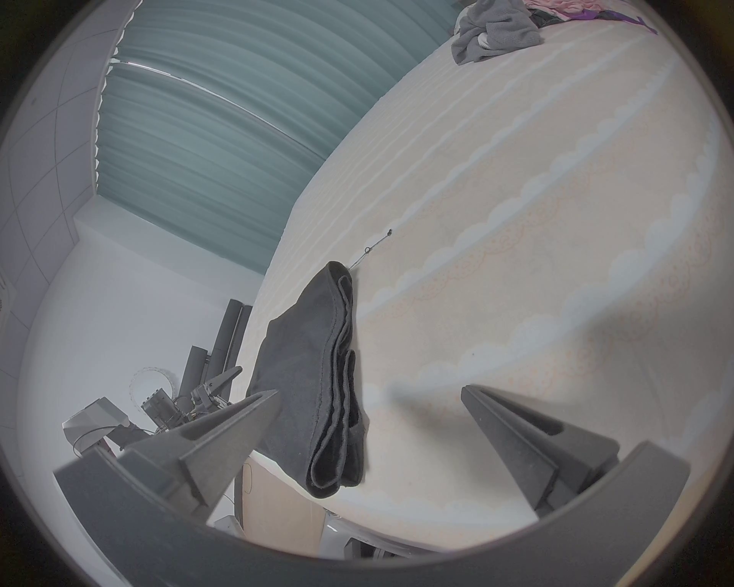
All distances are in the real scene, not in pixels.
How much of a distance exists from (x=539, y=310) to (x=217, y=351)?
2.25 m

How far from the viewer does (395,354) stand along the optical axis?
13.0 cm

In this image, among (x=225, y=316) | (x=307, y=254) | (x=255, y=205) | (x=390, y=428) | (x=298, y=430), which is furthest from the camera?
(x=225, y=316)

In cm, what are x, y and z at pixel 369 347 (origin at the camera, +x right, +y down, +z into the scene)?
(0.3, 4.2, 15.2)

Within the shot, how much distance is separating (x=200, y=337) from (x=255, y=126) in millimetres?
1993

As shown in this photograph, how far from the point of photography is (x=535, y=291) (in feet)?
0.26

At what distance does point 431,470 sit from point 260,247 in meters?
2.35

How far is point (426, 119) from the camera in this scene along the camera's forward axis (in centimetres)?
24.6

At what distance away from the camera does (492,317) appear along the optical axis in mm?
91

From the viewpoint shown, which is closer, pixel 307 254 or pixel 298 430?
pixel 298 430

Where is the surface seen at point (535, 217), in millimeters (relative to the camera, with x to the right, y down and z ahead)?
(96, -43, 87)

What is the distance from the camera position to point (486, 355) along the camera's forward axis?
0.09m

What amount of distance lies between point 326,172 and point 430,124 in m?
0.68

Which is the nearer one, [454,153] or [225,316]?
[454,153]

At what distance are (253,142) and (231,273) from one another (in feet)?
4.83

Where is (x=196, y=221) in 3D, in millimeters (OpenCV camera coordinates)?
(-1779, -750, 1599)

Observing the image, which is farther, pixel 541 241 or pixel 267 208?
pixel 267 208

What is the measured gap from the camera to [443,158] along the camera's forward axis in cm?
17.2

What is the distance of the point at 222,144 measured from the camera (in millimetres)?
1103

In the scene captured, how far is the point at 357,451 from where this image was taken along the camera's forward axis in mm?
111

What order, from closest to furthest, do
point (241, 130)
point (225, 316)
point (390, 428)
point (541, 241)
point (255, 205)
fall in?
point (541, 241), point (390, 428), point (241, 130), point (255, 205), point (225, 316)

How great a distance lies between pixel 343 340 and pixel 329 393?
0.05 meters

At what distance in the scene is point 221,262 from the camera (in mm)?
2006
